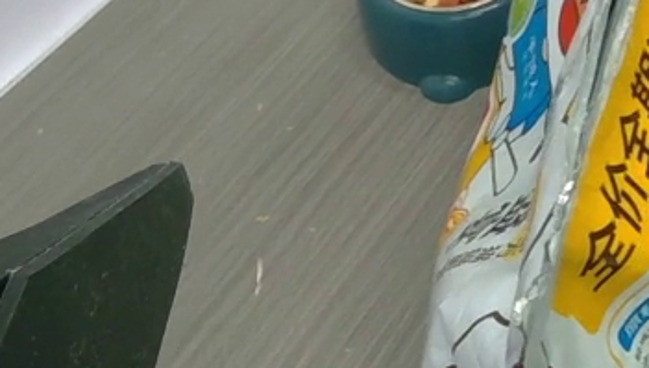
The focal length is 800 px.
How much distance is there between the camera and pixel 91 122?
637 mm

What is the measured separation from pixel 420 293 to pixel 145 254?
0.334 m

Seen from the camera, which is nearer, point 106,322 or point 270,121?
point 106,322

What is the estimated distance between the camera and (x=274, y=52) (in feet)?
2.009

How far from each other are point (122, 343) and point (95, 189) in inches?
19.10

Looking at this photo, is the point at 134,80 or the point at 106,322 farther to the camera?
the point at 134,80

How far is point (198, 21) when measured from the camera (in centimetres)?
66.7

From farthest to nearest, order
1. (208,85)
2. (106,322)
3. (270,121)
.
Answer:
(208,85), (270,121), (106,322)

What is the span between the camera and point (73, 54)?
700 millimetres

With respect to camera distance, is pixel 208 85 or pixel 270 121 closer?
pixel 270 121

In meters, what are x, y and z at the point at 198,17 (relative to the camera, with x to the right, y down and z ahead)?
(-0.103, -0.139, 0.671)

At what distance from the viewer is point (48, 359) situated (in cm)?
10.4

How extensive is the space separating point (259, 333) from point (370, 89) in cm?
18.2

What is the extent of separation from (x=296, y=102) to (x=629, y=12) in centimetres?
37.6

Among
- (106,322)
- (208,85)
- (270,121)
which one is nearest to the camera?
(106,322)

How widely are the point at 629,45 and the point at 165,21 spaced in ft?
1.722

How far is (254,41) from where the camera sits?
628 mm

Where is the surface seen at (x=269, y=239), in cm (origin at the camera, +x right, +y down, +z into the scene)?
(-3.3, 3.3, 51.4)

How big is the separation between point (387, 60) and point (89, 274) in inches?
17.72

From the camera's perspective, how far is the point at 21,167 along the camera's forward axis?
63.7cm

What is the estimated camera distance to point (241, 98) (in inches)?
23.48

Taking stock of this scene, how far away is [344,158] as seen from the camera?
52.9 cm

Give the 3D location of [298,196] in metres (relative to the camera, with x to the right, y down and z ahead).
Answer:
(-0.015, 0.007, 0.525)
